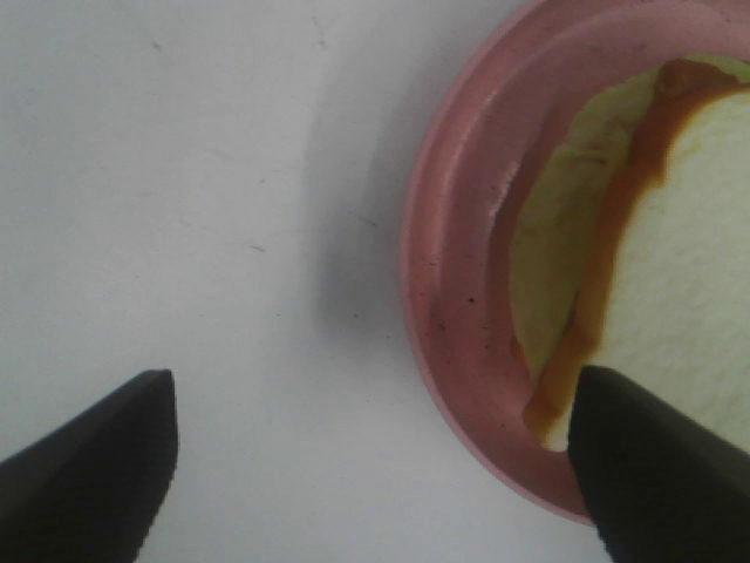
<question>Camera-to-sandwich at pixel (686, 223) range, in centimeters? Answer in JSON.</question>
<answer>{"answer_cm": 18.8}</answer>
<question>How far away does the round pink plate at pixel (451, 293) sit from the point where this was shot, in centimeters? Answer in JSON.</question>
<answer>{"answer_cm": 23.2}</answer>
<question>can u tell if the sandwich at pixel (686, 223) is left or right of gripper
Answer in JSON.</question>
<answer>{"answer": "right"}</answer>
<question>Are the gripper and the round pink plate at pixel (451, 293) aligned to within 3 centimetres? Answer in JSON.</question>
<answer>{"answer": false}</answer>
